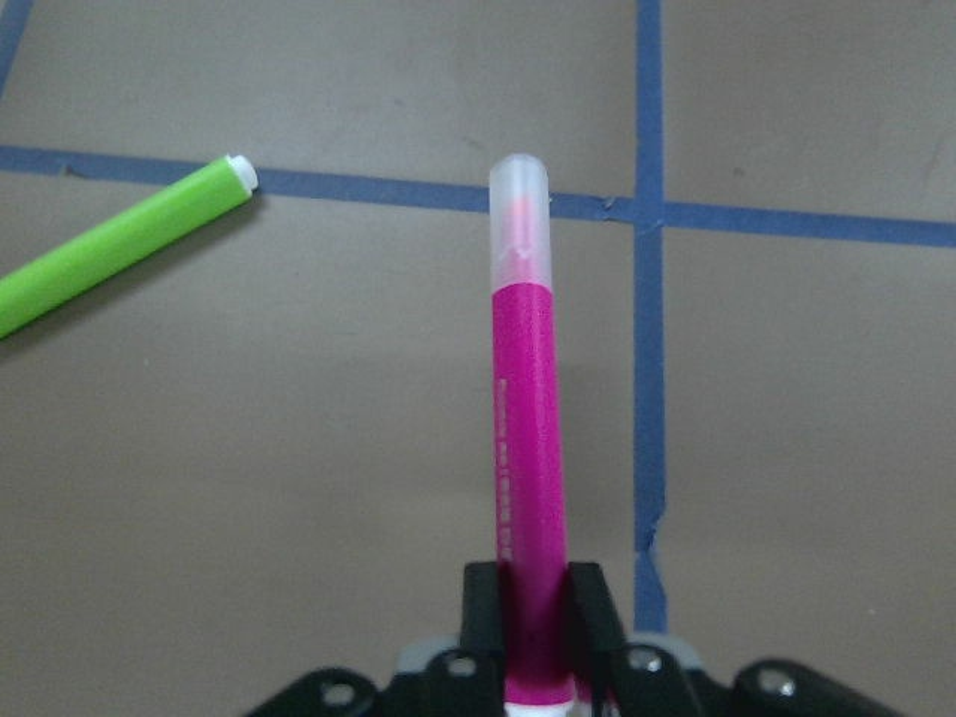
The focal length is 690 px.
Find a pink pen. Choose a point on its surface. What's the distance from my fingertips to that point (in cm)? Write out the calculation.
Where the fingertips would meet: pixel (532, 608), depth ≈ 16.0 cm
Pink pen: pixel (532, 559), depth ≈ 14.4 cm
Forward = object depth − fingertip depth = 14.4 − 16.0 = -1.6 cm
Right of the fingertips ≈ -0.1 cm
Down from the fingertips ≈ -1.6 cm
Straight-line distance = √(forward² + right² + down²) = √((-1.6)² + (-0.1)² + (-1.6)²) = 2.3 cm
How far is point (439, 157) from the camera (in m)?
0.250
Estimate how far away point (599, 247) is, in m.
0.241
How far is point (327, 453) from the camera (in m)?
0.216
